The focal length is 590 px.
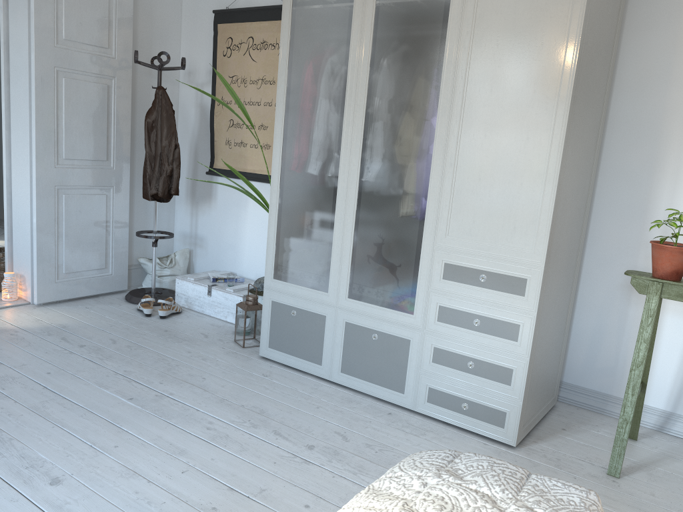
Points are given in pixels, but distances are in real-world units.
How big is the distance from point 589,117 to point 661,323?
41.0 inches

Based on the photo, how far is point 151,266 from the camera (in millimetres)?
4359

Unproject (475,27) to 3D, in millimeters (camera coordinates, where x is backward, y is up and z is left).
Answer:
(-2357, 954, -533)

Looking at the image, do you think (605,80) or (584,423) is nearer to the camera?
(605,80)

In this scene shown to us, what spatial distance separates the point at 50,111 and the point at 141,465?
8.11ft

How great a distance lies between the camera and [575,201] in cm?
253

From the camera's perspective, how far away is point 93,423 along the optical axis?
7.71 feet

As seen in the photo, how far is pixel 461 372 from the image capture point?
255 cm

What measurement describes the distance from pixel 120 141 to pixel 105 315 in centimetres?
119

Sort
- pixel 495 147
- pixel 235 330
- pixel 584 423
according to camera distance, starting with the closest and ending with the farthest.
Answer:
pixel 495 147 → pixel 584 423 → pixel 235 330

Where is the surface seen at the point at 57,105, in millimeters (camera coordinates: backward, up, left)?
(-3632, 990, 1743)

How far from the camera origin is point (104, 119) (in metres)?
3.90

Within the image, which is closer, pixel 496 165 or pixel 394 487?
pixel 394 487

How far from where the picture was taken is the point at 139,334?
11.3 feet

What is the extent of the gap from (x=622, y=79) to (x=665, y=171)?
471mm

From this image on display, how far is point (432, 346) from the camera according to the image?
2620mm

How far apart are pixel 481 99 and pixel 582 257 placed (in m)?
1.04

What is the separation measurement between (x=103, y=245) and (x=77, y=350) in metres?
1.16

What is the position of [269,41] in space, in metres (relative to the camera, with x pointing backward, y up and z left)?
(-3.86, 1.47, 0.47)

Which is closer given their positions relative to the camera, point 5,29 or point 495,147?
point 495,147

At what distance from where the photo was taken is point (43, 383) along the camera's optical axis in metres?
2.68

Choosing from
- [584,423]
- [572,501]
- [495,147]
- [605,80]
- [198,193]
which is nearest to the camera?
[572,501]

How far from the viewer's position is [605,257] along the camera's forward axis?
113 inches
